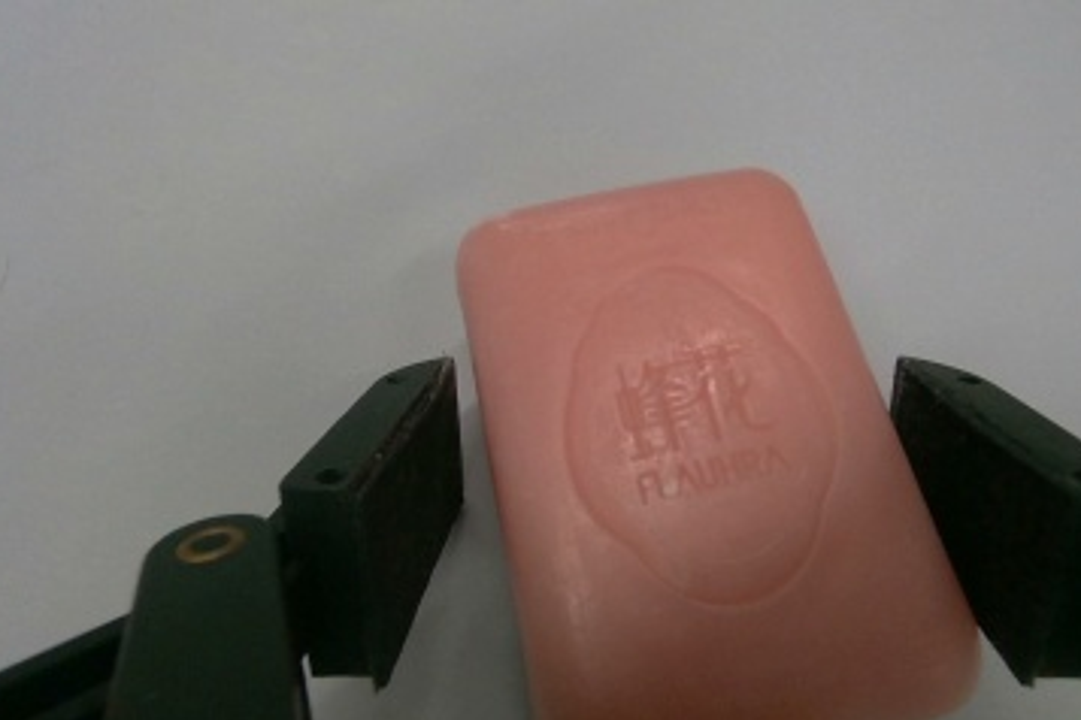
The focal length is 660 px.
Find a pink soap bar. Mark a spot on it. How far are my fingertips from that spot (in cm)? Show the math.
Where the fingertips would meet: pixel (662, 400), depth ≈ 11.2 cm
Pink soap bar: pixel (737, 594), depth ≈ 7.4 cm
Ahead = object depth - fingertip depth = 7.4 - 11.2 = -3.8 cm
Right of the fingertips ≈ 0.5 cm
Down from the fingertips ≈ 2.0 cm
Total distance = sqrt(ahead^2 + right^2 + down^2) = sqrt((-3.8)^2 + 0.5^2 + 2.0^2) = 4.3 cm
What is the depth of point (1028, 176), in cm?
12.9
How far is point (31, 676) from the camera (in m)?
0.056
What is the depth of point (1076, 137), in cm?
13.2
